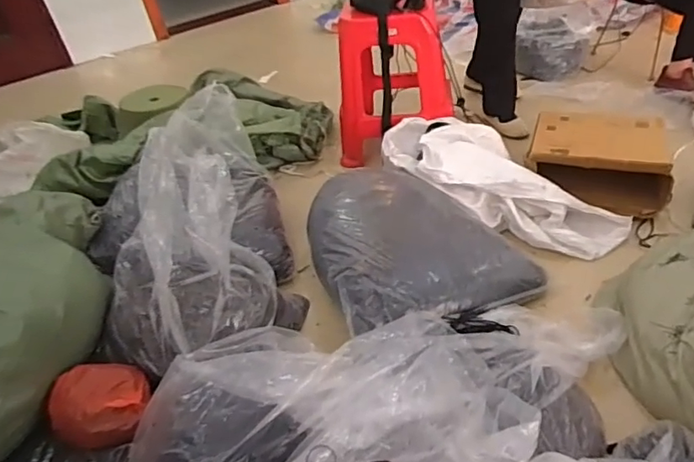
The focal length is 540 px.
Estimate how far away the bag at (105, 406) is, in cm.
97.5
